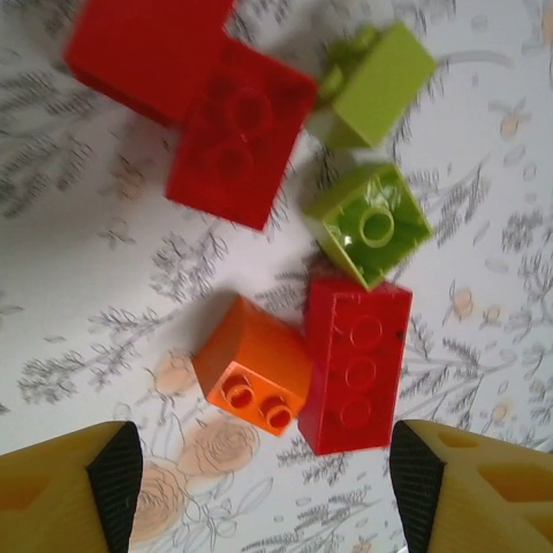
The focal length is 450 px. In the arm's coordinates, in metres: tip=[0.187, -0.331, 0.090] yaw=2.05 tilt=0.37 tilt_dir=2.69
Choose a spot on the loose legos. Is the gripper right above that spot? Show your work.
Loose legos: at (369, 219)
Spot straight below the gripper: (201, 325)
Error right in the picture: about 0.056 m
Error up in the picture: about 0.038 m
Picture right, in the arm's axes = (cos(yaw), sin(yaw)) = (cos(2.05), sin(2.05)) = (-0.461, 0.887)
Picture up, in the arm's axes = (-sin(yaw), cos(yaw)) = (-0.887, -0.461)
Move = error right * picture right + error up * picture up = 0.056 * (-0.461, 0.887) + 0.038 * (-0.887, -0.461) = (-0.060, 0.032) m
New position = tip + move = (0.187, -0.331) + (-0.060, 0.032) = (0.127, -0.299) m
Length of the move = sqrt((-0.060)^2 + 0.032^2) = 0.068 m
Lined up (within 0.02 m)? 0.068 >= 0.02, so no
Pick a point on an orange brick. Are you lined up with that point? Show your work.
Orange brick: at (251, 366)
Spot straight below the gripper: (201, 325)
Error right in the picture: about 0.011 m
Error up in the picture: about -0.006 m
Picture right, in the arm's axes = (cos(yaw), sin(yaw)) = (cos(2.05), sin(2.05)) = (-0.461, 0.887)
Picture up, in the arm's axes = (-sin(yaw), cos(yaw)) = (-0.887, -0.461)
Move = error right * picture right + error up * picture up = 0.011 * (-0.461, 0.887) + (-0.006) * (-0.887, -0.461) = (0.000, 0.013) m
New position = tip + move = (0.187, -0.331) + (0.000, 0.013) = (0.187, -0.318) m
Length of the move = sqrt(0.000^2 + 0.013^2) = 0.013 m
Lined up (within 0.02 m)? 0.013 < 0.02, so yes
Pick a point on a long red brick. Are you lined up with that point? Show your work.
Long red brick: at (354, 360)
Spot straight below the gripper: (201, 325)
Error right in the picture: about 0.050 m
Error up in the picture: about -0.012 m
Picture right, in the arm's axes = (cos(yaw), sin(yaw)) = (cos(2.05), sin(2.05)) = (-0.461, 0.887)
Picture up, in the arm's axes = (-sin(yaw), cos(yaw)) = (-0.887, -0.461)
Move = error right * picture right + error up * picture up = 0.050 * (-0.461, 0.887) + (-0.012) * (-0.887, -0.461) = (-0.012, 0.050) m
New position = tip + move = (0.187, -0.331) + (-0.012, 0.050) = (0.175, -0.281) m
Length of the move = sqrt((-0.012)^2 + 0.050^2) = 0.051 m
Lined up (within 0.02 m)? 0.051 >= 0.02, so no
